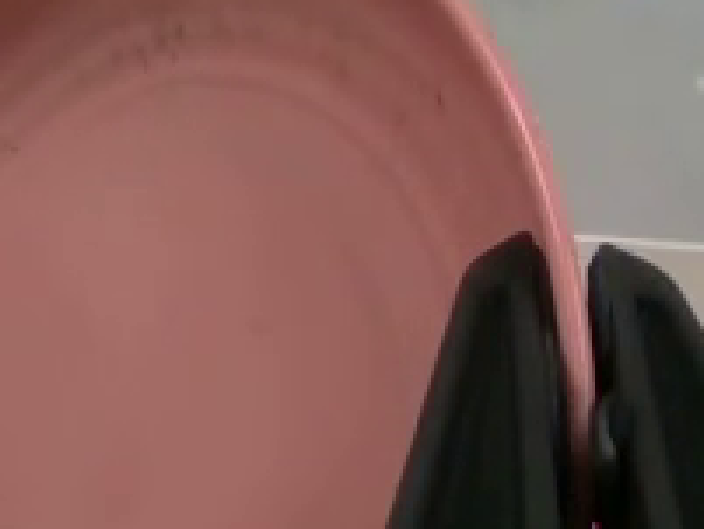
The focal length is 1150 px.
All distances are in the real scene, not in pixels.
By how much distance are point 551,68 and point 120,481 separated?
2.051 ft

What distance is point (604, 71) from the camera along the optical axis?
2.417 ft

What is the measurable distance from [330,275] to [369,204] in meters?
0.010

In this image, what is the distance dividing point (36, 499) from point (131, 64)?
0.063m

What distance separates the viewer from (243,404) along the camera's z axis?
0.496 ft

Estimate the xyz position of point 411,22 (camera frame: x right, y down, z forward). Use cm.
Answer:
(0.7, -2.8, 13.3)

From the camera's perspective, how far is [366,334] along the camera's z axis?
0.458 ft

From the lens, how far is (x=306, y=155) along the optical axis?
148 mm

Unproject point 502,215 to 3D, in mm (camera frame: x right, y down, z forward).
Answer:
(16, -5, 124)

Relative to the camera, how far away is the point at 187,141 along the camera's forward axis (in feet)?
0.528

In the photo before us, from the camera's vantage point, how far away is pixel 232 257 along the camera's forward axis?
0.154m

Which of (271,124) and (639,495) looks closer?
(639,495)

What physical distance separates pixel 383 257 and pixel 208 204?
0.031m

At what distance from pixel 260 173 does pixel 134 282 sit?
2.6 centimetres

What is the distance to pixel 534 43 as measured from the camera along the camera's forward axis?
0.734m

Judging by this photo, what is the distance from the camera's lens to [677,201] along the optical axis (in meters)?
0.774

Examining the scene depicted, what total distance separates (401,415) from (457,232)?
23 mm

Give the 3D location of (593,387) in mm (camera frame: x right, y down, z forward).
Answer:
(22, 11, 102)

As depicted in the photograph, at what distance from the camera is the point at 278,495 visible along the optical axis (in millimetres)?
146
